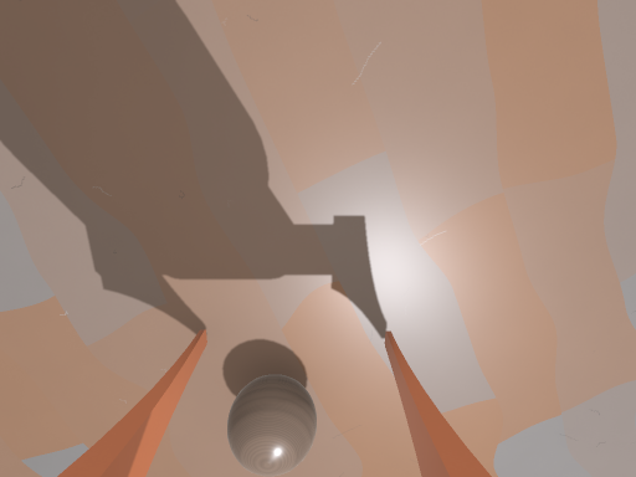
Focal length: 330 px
- What distance is there between the ball at 271,425 and pixel 539,82? Answer in a sentence.
- In the real scene, the ball at 271,425 and pixel 539,82 are separated by 16.8 centimetres, point to point.
- the depth at the ball at 271,425? Answer in a sentence.
- Along the camera's viewing axis, the ball at 271,425 is 13.0 centimetres out.
- closer one? pixel 470,178 / pixel 229,355
Answer in a sentence.
- Of pixel 470,178 and pixel 229,355, the shallower in depth is pixel 470,178.
- Between pixel 65,111 and pixel 470,178, what's the distance? Answer in a sentence.
- A string stretched from pixel 65,111 to pixel 470,178 would measure 16.0 centimetres.
- how far apart pixel 229,355 and pixel 106,216
Answer in a sentence.
- The actual distance between pixel 229,355 and pixel 106,216 is close to 8.3 centimetres.
- distance camera pixel 539,82
Answer in a sentence.
- The estimated depth of pixel 539,82 from the camera is 12.4 centimetres.
